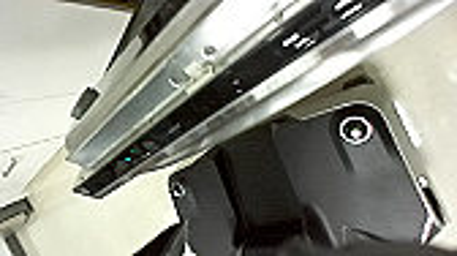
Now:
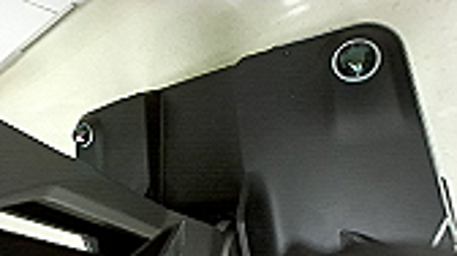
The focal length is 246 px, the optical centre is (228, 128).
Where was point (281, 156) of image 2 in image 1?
[321, 192]
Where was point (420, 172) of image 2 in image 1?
[409, 193]
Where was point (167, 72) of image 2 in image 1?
hidden
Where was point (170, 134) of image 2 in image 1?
[237, 179]
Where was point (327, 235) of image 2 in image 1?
[362, 235]
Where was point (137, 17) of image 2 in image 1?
hidden
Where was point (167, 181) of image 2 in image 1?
[245, 210]
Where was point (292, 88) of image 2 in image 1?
[317, 148]
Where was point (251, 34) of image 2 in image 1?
hidden
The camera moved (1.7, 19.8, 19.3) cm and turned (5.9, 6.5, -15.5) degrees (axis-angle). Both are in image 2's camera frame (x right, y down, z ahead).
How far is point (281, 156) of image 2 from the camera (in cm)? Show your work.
Match in image 1: (321, 192)
Lens distortion: small
Corrected for the turn = (321, 192) rotated by (-5.9, -6.5, 15.5) degrees = (270, 236)
Parallax in y = 236 - 156 = 80 px
Pixels from centre = 236 - 128 = 108 px
Depth = (focal length × move down - pixels from centre × move ahead) / parallax = (246 × 19.8 - 108 × 19.3) / 80 = (4870.8 - 2084.4) / 80 = 2786.4 / 80 = 34.8 cm
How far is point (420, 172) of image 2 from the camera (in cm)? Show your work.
Match in image 1: (409, 193)
Lens distortion: small
Corrected for the turn = (409, 193) rotated by (-5.9, -6.5, 15.5) degrees = (350, 257)
Parallax in y = 257 - 172 = 85 px
Pixels from centre = 257 - 128 = 129 px
Depth = (focal length × move down - pixels from centre × move ahead) / parallax = (246 × 19.8 - 129 × 19.3) / 85 = (4870.8 - 2489.7) / 85 = 2381.1 / 85 = 28.0 cm
